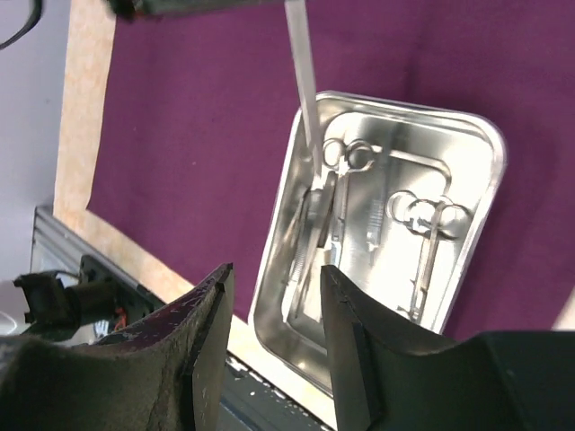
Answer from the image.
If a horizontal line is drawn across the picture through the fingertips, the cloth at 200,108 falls above it.
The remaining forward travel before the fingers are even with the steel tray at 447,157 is 12.8 cm.
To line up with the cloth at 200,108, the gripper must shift left.
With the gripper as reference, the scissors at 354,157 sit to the right.
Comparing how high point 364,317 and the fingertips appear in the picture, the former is lower.
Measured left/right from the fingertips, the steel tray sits 12.7 cm to the right.
